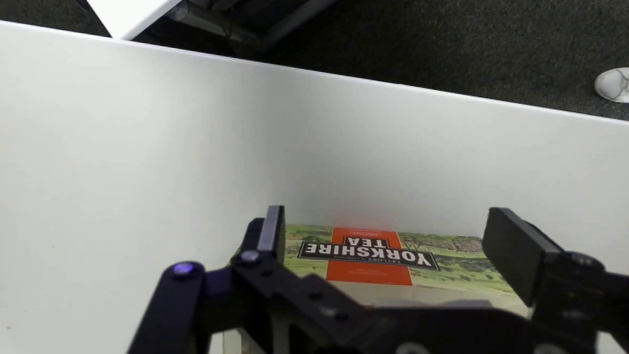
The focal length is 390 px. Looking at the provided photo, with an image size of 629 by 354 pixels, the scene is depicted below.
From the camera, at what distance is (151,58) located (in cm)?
41.4

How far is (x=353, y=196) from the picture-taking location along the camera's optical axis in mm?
429

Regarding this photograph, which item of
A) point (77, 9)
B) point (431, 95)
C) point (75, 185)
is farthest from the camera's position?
point (77, 9)

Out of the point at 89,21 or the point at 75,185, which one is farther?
the point at 89,21

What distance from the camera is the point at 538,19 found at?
1213 millimetres

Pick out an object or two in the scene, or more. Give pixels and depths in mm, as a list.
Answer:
- red label [369,274]: 332 mm

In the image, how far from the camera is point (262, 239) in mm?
130

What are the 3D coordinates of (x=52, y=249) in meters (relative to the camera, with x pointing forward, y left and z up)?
(0.487, 0.323, -0.090)

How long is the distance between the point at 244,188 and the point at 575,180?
34.6 centimetres

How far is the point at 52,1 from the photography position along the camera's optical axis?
51.50 inches

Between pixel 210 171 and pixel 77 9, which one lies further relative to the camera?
pixel 77 9

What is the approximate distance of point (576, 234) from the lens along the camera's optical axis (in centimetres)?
41.2

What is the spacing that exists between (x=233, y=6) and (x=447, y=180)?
3.149ft

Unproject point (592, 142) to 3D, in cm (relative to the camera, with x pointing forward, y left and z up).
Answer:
(38.8, -27.6, 3.4)

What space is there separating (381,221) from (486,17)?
3.507 feet

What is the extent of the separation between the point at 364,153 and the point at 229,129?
0.481ft

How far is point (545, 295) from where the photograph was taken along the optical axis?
9.5cm

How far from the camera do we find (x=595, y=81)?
123.5 cm
